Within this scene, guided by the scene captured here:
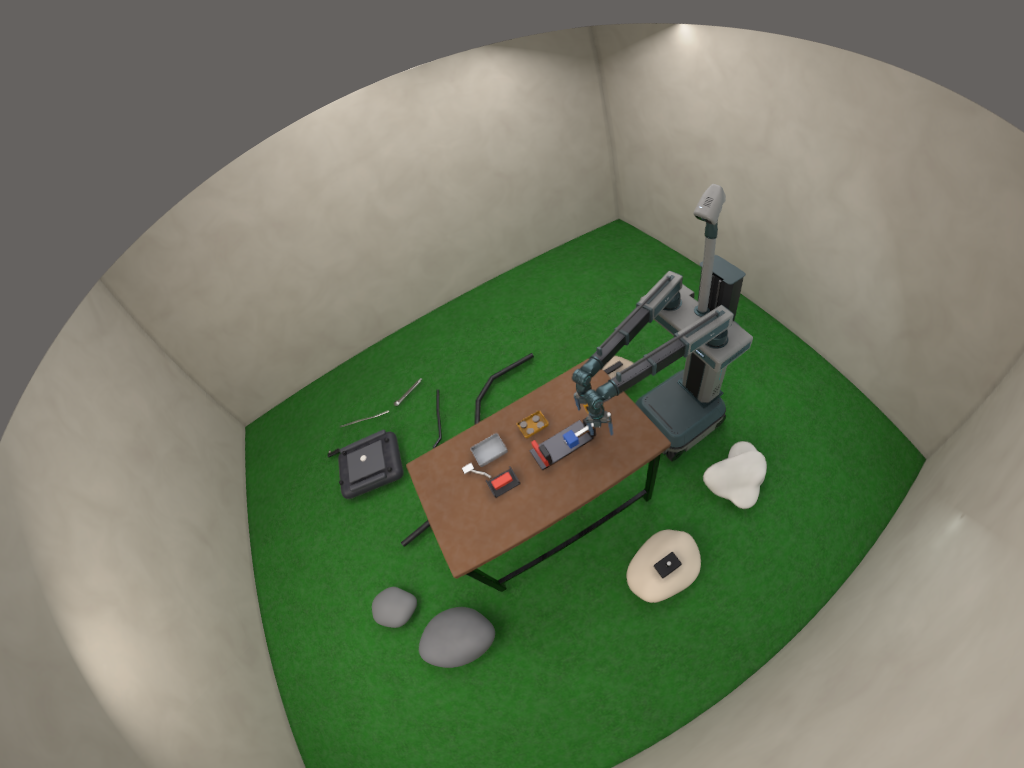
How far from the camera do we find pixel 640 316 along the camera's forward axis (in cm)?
173.6

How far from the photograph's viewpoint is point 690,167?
2.91 metres

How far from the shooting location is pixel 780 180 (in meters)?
2.14

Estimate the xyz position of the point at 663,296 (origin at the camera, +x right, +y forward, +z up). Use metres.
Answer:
(0.741, 1.773, 0.428)

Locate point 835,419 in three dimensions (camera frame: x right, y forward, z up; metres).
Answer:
(2.486, 2.260, -0.273)

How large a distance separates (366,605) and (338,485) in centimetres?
108.5

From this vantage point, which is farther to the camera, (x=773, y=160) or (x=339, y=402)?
(x=339, y=402)

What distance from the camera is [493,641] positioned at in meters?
2.03

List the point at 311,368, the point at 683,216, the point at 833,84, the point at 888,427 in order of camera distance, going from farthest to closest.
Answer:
the point at 311,368 → the point at 683,216 → the point at 888,427 → the point at 833,84

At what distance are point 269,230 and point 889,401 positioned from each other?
531.7 centimetres

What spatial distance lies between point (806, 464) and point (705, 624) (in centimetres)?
131.6

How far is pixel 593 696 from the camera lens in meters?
1.69

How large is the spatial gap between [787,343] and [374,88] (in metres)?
4.07

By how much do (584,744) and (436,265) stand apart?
4.15 meters

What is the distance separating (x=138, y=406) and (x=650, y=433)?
3761 mm

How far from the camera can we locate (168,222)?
2150 millimetres

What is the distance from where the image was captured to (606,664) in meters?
1.80

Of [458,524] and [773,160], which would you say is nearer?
[458,524]

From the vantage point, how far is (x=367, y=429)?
331.7 cm

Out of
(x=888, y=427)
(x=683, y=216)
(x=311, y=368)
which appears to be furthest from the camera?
(x=311, y=368)

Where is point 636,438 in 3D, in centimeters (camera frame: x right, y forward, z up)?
(60.4, 181.2, -26.4)

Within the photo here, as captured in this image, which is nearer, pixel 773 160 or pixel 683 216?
pixel 773 160

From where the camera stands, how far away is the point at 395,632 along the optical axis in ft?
7.11
